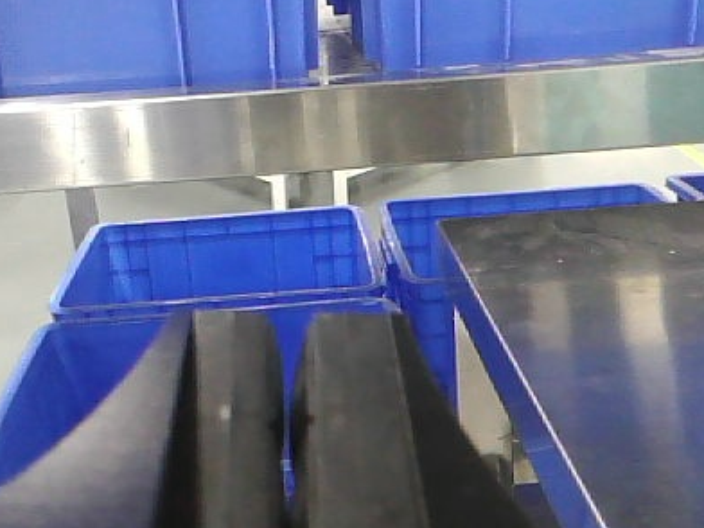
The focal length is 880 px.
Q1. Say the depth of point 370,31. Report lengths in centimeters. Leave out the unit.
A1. 66.8

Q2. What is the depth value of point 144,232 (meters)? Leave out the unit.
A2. 1.377

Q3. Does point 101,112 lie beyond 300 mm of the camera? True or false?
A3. true

